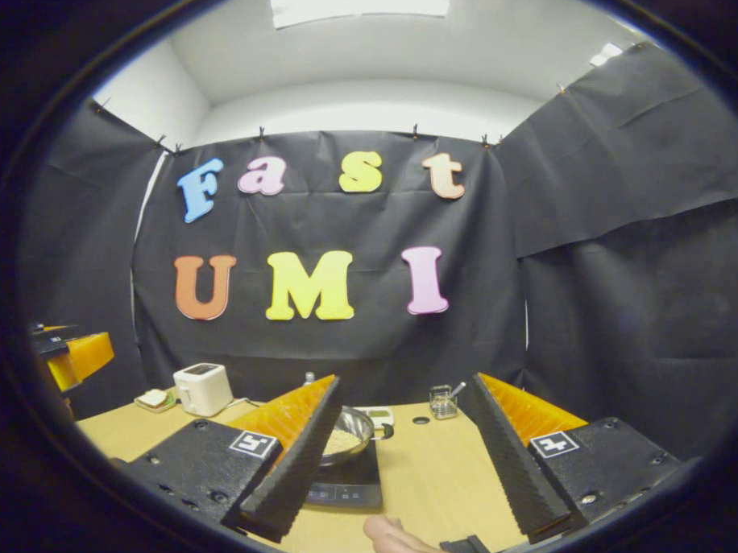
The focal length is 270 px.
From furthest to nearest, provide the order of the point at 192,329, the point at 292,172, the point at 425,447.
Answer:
the point at 292,172 > the point at 192,329 > the point at 425,447

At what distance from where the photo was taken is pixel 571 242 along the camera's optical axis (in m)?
0.699

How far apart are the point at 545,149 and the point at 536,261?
0.565 m

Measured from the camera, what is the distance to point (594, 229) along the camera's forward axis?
1.933ft

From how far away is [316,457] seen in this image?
8.8cm

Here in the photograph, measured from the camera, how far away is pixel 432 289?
1.024 metres

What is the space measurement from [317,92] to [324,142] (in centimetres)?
83.8

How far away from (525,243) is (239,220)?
1.264 metres

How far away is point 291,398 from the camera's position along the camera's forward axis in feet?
0.396

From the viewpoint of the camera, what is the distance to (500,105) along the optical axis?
1611mm

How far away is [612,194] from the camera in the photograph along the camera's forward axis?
490 millimetres

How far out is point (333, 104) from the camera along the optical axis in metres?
1.414

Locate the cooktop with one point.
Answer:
(350, 486)

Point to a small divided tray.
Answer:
[376, 415]

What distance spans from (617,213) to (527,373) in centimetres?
83.1

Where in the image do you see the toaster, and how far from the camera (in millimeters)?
(203,389), 633 millimeters

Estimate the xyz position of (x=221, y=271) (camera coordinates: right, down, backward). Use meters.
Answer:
(-0.641, -0.025, -0.989)

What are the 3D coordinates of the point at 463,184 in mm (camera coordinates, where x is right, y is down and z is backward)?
(445, -509, -1128)

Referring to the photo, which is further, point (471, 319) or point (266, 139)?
point (266, 139)

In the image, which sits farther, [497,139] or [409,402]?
[497,139]
